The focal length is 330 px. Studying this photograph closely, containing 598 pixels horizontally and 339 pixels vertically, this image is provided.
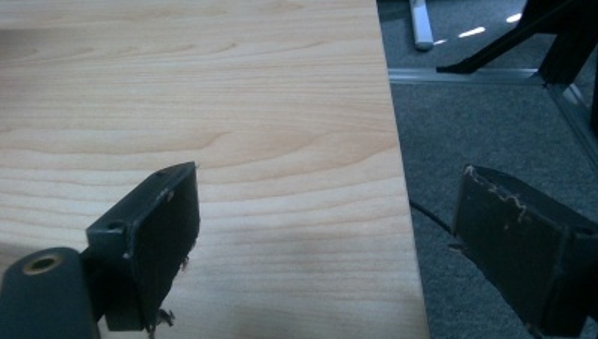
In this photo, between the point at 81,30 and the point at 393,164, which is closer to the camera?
the point at 393,164

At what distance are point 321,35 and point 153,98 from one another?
0.429 feet

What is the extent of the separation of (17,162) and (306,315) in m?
0.177

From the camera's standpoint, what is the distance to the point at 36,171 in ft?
0.558

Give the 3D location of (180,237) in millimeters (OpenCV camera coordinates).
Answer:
(-30, 17, 83)

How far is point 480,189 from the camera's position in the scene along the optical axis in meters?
0.083

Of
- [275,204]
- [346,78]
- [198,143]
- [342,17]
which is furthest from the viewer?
[342,17]

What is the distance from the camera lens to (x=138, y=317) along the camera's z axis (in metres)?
0.066

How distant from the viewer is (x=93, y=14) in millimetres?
306

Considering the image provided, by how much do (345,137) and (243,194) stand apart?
62 mm

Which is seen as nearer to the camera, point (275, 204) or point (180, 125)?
point (275, 204)

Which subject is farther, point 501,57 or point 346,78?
point 501,57

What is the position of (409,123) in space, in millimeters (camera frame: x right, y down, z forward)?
(357, -148, 1055)

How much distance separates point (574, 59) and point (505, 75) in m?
0.192

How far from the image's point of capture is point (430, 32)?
136.3cm

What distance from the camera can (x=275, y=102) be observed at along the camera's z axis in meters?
0.196

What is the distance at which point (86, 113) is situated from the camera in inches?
7.91

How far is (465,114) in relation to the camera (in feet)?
3.497

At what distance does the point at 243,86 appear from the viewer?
209mm

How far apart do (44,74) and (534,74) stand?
56.41 inches

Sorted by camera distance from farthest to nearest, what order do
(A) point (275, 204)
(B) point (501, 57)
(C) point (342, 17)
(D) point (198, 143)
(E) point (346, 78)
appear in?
(B) point (501, 57), (C) point (342, 17), (E) point (346, 78), (D) point (198, 143), (A) point (275, 204)

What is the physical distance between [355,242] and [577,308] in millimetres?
76

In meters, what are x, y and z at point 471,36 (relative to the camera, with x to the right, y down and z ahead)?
(0.734, -0.565, 1.386)
